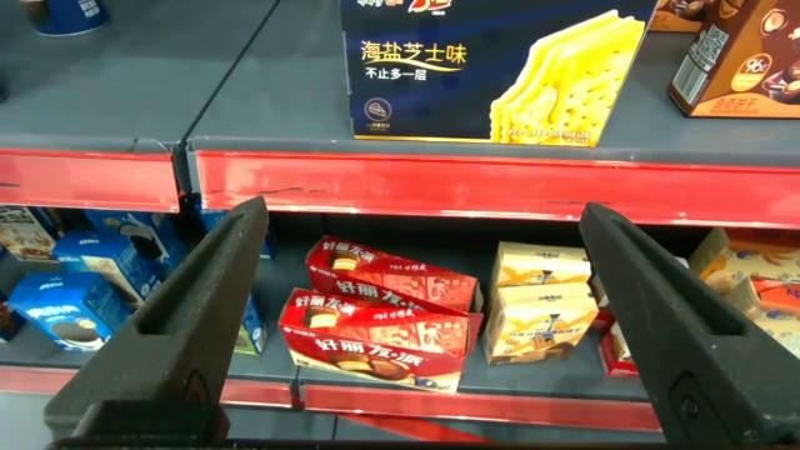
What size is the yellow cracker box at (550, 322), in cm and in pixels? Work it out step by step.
Actual span: about 13.4 cm
Edge pixels: (486, 327), (592, 319)
Span in the image = sqrt((592 - 486)^2 + (327 - 319)^2) = 106 px
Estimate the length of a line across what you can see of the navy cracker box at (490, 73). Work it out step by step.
Actual span: about 15.9 cm
Edge pixels: (348, 73), (626, 73)
Span in the image = 626 - 348 = 278 px
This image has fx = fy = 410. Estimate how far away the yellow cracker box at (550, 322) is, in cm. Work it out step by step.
Distance from the camera = focal length * actual span / span in the image = 410 * 13.4 / 106 = 51.8 cm
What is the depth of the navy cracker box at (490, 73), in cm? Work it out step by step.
Distance from the camera = focal length * actual span / span in the image = 410 * 15.9 / 278 = 23.4 cm
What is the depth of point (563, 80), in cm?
23.4
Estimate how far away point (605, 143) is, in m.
0.266
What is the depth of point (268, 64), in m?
0.352
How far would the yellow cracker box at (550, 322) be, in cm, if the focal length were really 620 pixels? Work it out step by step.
Distance from the camera = focal length * actual span / span in the image = 620 * 13.4 / 106 = 78.4 cm
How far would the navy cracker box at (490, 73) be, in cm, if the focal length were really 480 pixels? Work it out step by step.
Distance from the camera = focal length * actual span / span in the image = 480 * 15.9 / 278 = 27.5 cm
